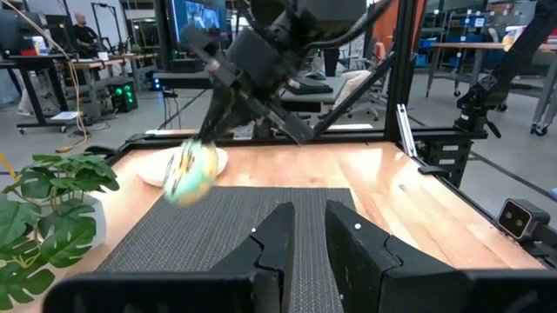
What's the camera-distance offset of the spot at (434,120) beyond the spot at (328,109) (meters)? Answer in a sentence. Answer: Seen from the camera, the spot at (434,120) lies further off than the spot at (328,109) by about 2.14m.
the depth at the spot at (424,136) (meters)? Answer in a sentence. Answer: The spot at (424,136) has a depth from the camera of 0.79m.
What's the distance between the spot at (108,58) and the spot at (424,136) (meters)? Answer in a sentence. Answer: A straight line from the spot at (108,58) to the spot at (424,136) would be 4.91m long.
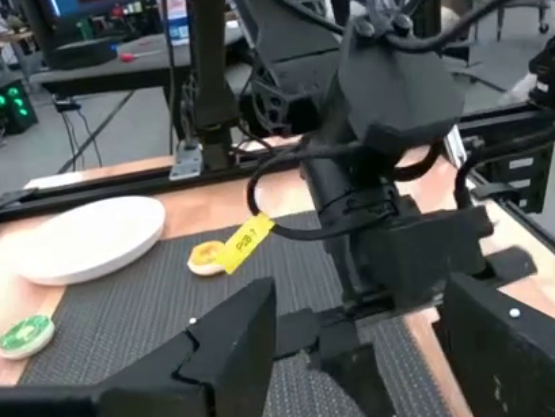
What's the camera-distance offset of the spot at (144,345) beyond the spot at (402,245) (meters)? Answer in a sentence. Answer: Seen from the camera, the spot at (144,345) lies further off than the spot at (402,245) by about 0.21m.
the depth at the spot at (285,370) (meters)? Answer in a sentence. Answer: The spot at (285,370) has a depth from the camera of 0.37m.
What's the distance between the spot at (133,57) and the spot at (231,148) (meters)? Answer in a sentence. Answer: A straight line from the spot at (133,57) to the spot at (231,148) would be 0.56m long.
